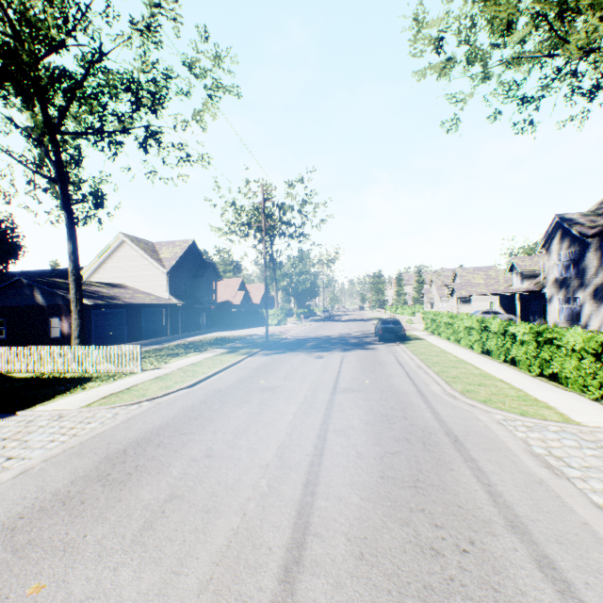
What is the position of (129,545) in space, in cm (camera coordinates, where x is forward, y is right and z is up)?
(368, -210, -298)

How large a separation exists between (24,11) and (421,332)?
96.1 feet

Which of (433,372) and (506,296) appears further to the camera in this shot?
(506,296)

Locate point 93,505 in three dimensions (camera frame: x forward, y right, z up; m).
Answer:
(4.46, -3.07, -3.02)

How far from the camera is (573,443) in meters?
5.80

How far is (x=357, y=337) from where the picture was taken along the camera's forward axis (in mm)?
24781

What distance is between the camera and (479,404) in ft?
26.0

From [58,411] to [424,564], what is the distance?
9.74 metres

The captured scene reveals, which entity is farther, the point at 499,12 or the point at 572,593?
the point at 499,12

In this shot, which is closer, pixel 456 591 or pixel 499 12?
pixel 456 591

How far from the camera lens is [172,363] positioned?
15.5 m

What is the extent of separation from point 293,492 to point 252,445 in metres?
1.84

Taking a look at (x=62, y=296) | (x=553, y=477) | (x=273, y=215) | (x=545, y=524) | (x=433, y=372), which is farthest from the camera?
(x=273, y=215)

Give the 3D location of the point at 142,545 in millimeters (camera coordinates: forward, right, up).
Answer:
(3686, -1941, -2977)

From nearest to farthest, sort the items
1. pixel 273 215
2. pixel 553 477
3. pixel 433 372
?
pixel 553 477 < pixel 433 372 < pixel 273 215

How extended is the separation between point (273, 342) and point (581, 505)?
19506 mm

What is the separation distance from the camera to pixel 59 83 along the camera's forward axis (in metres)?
11.9

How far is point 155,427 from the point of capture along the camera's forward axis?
24.1ft

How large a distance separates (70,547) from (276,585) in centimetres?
263

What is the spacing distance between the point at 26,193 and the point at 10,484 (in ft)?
65.6

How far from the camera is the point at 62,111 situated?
14.2 meters

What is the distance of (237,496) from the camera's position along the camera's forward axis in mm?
4582

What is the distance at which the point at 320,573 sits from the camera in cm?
322
